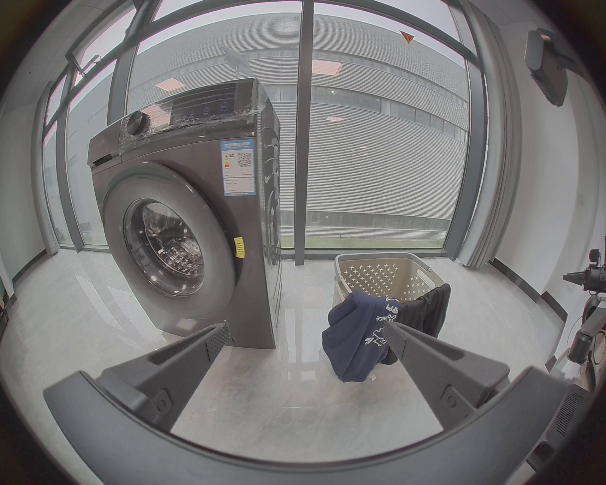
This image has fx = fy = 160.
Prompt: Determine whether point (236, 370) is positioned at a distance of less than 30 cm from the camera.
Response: No

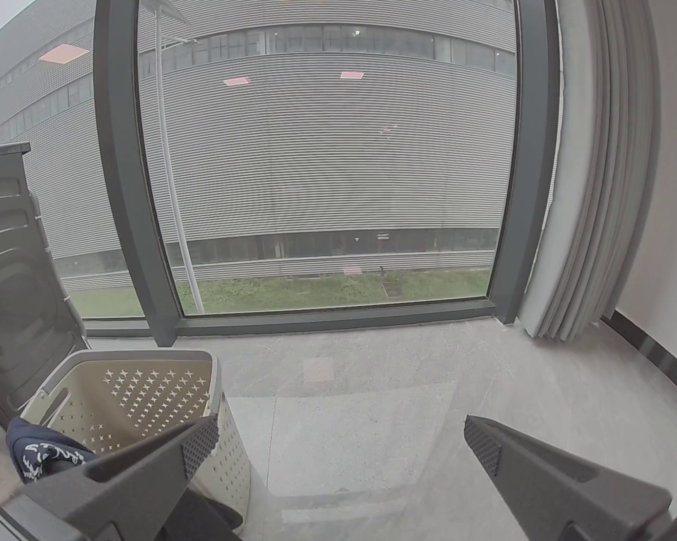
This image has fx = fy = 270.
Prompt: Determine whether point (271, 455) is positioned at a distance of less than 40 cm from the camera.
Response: No

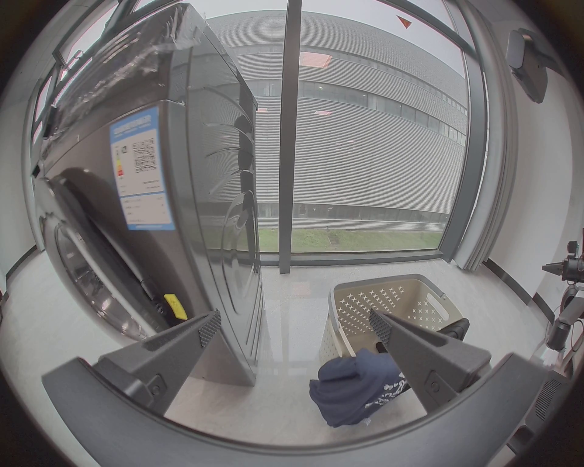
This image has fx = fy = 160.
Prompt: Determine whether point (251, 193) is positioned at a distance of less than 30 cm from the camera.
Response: No

